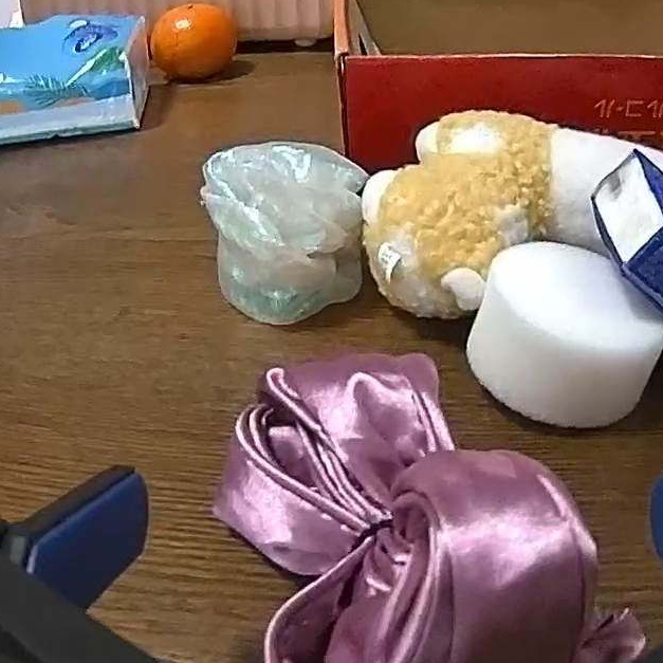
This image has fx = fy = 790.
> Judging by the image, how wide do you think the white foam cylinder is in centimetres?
5.6 centimeters
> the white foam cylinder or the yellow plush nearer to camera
the white foam cylinder
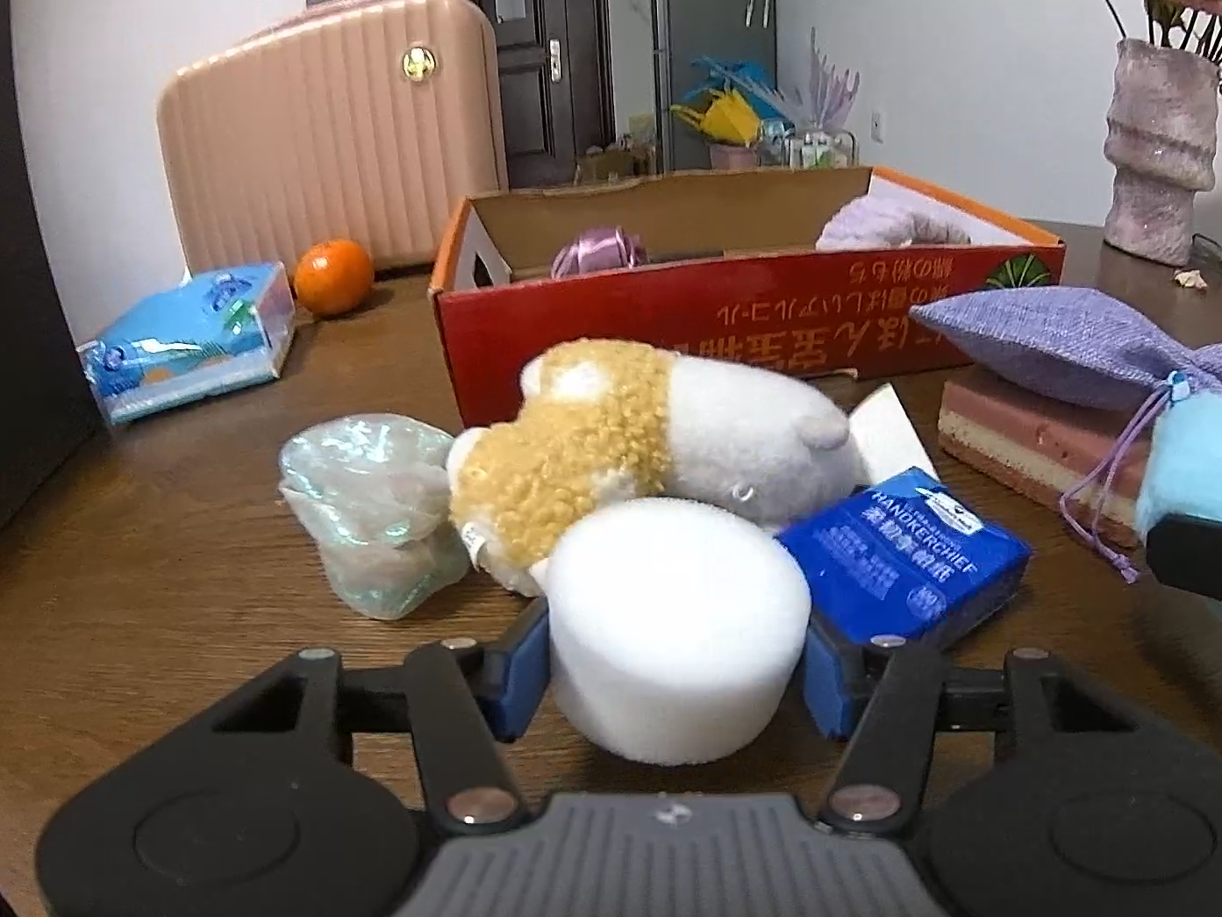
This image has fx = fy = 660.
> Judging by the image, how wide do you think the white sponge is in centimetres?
4.9 centimeters
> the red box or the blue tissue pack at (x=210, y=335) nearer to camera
the red box
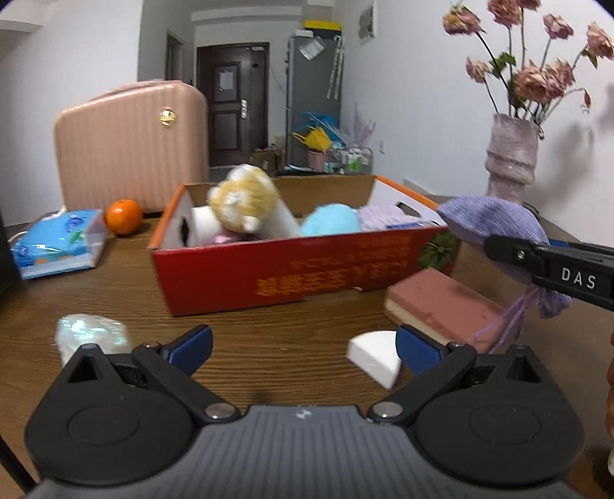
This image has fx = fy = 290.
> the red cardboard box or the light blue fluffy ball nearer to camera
the red cardboard box
